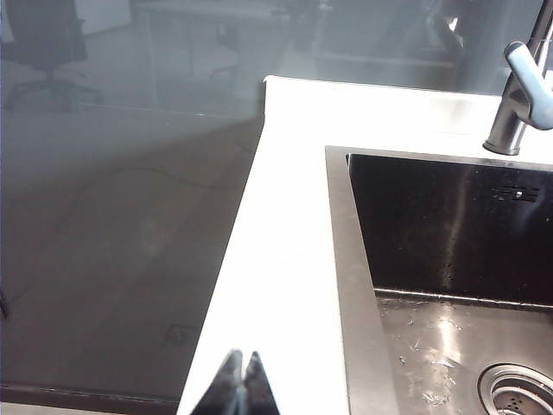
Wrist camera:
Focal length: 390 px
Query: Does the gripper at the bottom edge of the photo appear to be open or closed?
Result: The gripper appears to be nearly closed, with only a narrow gap between its fingertips.
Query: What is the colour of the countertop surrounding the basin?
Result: The countertop is white.
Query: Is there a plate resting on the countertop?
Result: No, there is no plate on the countertop.
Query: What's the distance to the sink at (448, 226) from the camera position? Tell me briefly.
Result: Around 50.8 cm.
